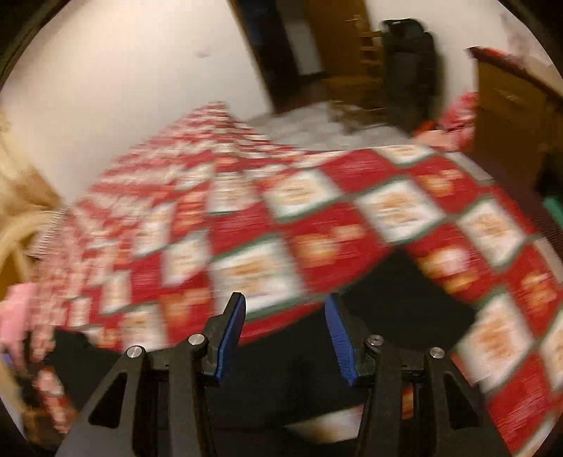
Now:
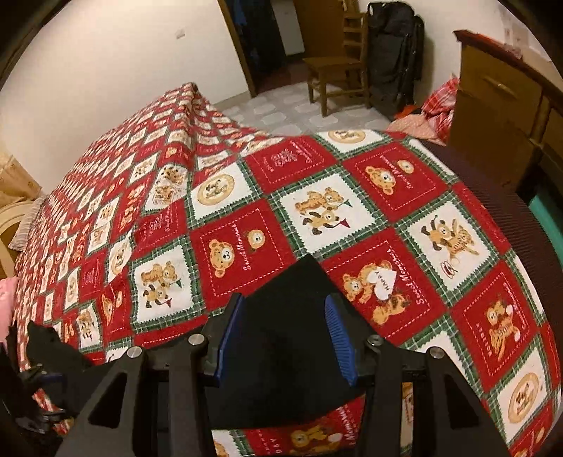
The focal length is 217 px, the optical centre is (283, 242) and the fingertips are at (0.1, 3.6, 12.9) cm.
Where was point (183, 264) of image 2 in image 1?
[274, 258]
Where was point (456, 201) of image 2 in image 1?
[494, 199]
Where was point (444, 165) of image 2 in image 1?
[484, 171]
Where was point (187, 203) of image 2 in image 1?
[266, 204]
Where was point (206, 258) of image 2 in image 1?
[301, 251]
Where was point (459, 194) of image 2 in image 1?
[496, 194]
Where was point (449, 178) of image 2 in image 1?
[487, 181]
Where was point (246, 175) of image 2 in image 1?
[324, 180]
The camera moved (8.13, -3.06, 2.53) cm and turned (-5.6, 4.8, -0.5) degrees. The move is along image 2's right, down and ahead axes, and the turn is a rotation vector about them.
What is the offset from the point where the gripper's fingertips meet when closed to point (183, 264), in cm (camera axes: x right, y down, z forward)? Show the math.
In image 1: (274, 258)
Lens distortion: too large to triangulate
Depth: about 21.7 cm
Right of the camera: about -10.9 cm
Down from the camera: about 2.5 cm
Offset = (right, down, depth) - fingertips = (-10.9, 2.5, 21.7) - (0.1, 3.6, 12.9) = (-11.0, -1.1, 8.8) cm
Between the fingers? no
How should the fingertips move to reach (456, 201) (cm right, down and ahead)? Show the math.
In image 1: (494, 199)
Lens distortion: too large to triangulate
Depth: about 18.2 cm
Right of the camera: about 19.4 cm
Down from the camera: about -4.6 cm
Offset = (right, down, depth) - fingertips = (19.4, -4.6, 18.2) - (0.1, 3.6, 12.9) = (19.3, -8.2, 5.3) cm
Between the fingers? no
